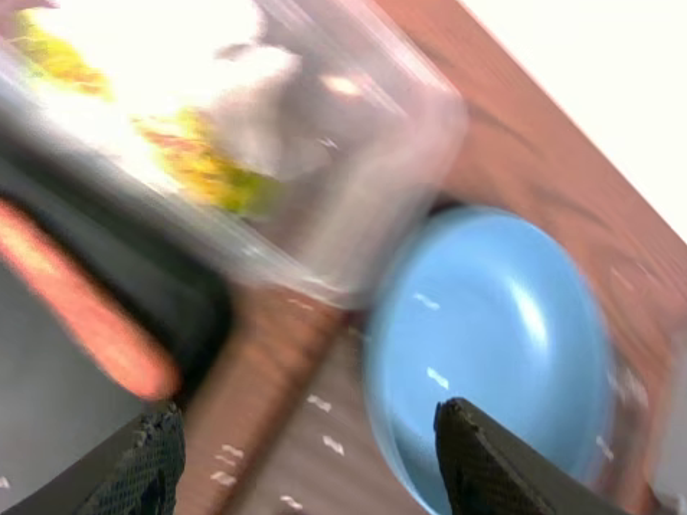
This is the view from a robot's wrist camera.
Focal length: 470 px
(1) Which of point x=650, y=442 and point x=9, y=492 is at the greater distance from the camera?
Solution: point x=650, y=442
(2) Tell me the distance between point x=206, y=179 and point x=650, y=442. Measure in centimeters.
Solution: around 47.0cm
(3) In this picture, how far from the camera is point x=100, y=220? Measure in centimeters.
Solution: around 23.5cm
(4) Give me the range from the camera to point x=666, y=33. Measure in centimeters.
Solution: around 36.7cm
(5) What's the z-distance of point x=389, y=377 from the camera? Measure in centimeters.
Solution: around 31.4cm
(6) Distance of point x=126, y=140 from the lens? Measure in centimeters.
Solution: around 22.2cm
